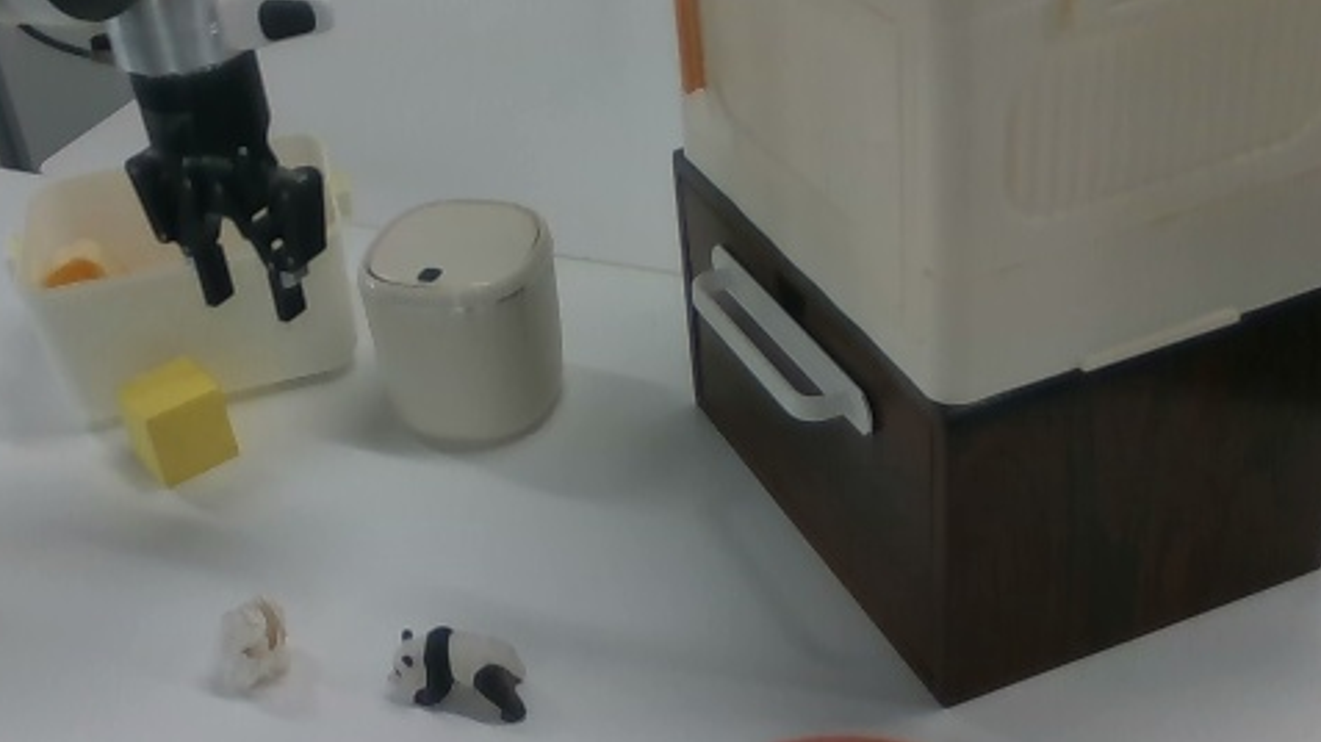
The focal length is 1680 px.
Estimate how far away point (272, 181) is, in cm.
100.0
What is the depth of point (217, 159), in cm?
100.6
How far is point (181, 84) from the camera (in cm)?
96.3
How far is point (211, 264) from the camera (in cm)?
107.7
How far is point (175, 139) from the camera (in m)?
0.977
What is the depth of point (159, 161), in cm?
104.6
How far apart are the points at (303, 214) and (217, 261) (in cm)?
10.9
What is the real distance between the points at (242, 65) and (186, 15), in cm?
5.4
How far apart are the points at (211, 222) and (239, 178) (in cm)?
7.5
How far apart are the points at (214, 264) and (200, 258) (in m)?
0.014
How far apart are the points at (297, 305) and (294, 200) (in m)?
0.085
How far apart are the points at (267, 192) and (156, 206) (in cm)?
8.4
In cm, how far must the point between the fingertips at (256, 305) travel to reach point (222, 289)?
2.9
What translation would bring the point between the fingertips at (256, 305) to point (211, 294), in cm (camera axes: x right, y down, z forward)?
-2.9, -0.7, 0.5
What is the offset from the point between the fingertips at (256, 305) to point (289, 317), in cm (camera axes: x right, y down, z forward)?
2.5, 0.8, -2.5
